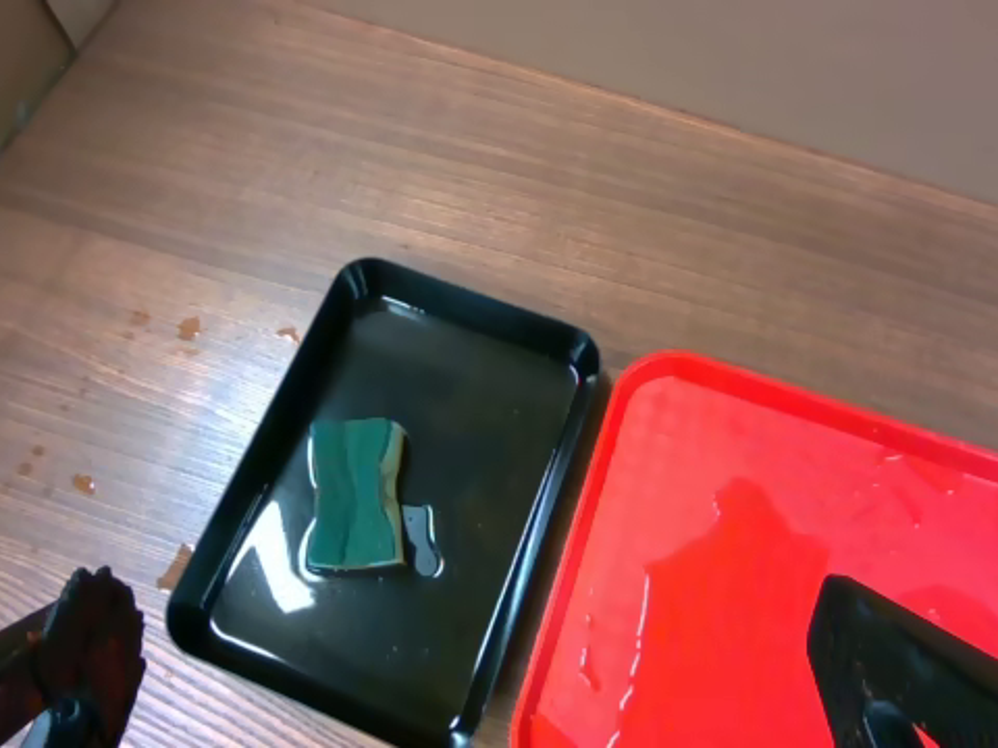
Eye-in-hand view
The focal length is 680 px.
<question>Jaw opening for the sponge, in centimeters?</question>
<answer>4.9</answer>
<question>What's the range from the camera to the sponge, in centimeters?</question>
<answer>42.4</answer>
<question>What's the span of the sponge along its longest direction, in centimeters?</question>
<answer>9.1</answer>
